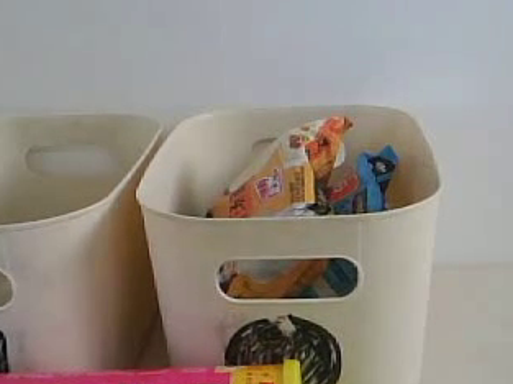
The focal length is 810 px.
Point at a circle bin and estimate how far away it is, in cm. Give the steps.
Position in the image: (356, 343)
Edges: (153, 265), (431, 265)
Apparent size = 431 - 153 = 278 px
Real size ~ 15.9 cm
Depth = focal length * real size / apparent size = 810 * 15.9 / 278 = 46.3 cm
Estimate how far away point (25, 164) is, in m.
0.66
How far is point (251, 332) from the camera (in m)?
0.46
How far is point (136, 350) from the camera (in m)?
0.55
